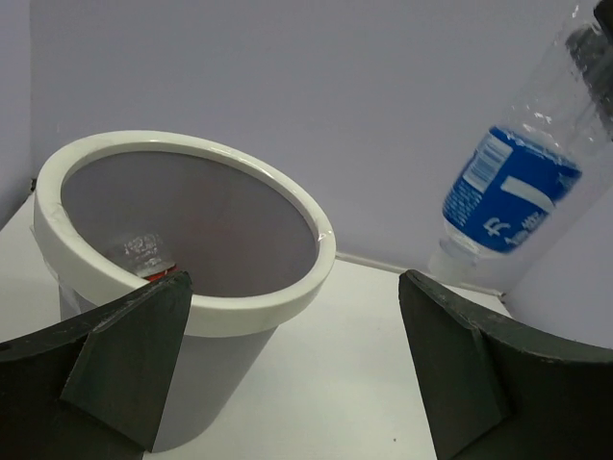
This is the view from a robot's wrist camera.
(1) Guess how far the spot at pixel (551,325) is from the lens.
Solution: Looks like 92.8 cm.
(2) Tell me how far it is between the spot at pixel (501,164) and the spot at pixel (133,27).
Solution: Close to 58.2 cm.
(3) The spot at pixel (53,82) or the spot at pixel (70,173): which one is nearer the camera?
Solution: It looks like the spot at pixel (70,173) is nearer.
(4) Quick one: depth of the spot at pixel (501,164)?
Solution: The camera is 23.8 cm from the spot at pixel (501,164).
